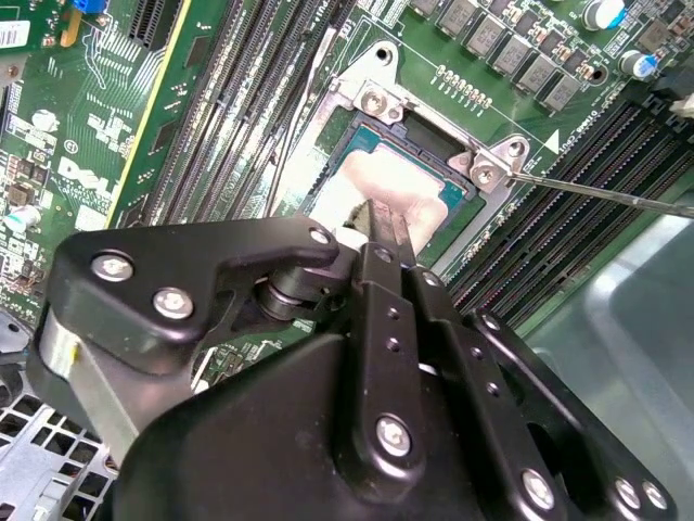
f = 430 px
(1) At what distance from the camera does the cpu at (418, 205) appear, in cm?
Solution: 15.5 cm
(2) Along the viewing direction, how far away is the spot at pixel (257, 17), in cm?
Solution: 13.4 cm
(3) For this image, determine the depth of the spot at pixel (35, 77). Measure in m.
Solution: 0.148 m
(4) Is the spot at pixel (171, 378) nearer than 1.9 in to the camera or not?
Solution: no
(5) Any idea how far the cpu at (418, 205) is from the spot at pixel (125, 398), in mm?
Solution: 116 mm
